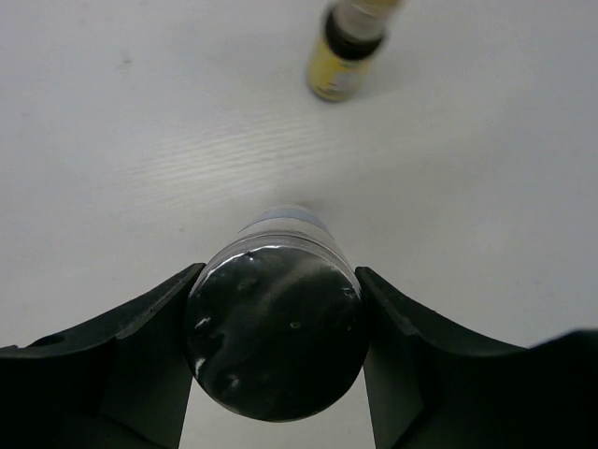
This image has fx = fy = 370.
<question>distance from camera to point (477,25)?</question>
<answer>29.8 centimeters</answer>
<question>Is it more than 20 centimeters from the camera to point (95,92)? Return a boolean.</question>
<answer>true</answer>
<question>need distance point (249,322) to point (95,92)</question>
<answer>28.1 centimeters</answer>
